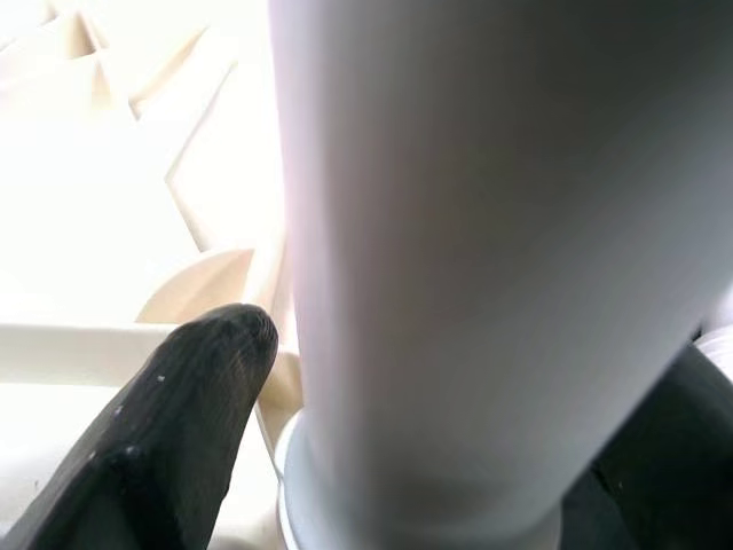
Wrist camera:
What's the as-the-crow-flies distance from the surface at (416, 171) to the surface at (664, 193), in meters? Reply in plain English. -> Looks like 0.034 m.
What's the as-the-crow-flies distance from the surface at (649, 132) to the surface at (654, 196), in meters? Reply in plain English. -> Looks like 0.009 m.
What's the as-the-crow-flies distance from the surface at (677, 393) to the surface at (469, 146), in meters? Reply in plain English. -> Looks like 0.043 m.
Range to the surface at (416, 171), in meters? Reply in plain English. -> It's roughly 0.065 m from the lens.
What depth does the camera see the surface at (664, 193) at, in meters? Reply in plain English. -> 0.061 m, roughly.
I want to know how far the surface at (469, 146) is from the camera. Measure in meters. Reply in plain English. -> The camera is 0.061 m from the surface at (469, 146).
Tell me the distance between the camera and the surface at (654, 196). Measure in meters. Reply in plain English. -> That's 0.061 m.
What depth does the camera see the surface at (669, 45) at, in meters? Reply in plain English. -> Depth: 0.056 m.
